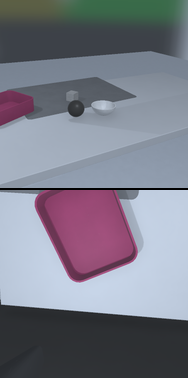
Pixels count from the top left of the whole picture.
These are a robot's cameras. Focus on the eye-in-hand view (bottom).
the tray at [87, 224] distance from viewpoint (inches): 16.8
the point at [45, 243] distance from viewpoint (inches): 17.7
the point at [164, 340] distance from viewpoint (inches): 17.4
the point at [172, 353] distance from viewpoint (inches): 15.8
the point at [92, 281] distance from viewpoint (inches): 18.4
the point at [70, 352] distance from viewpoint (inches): 15.3
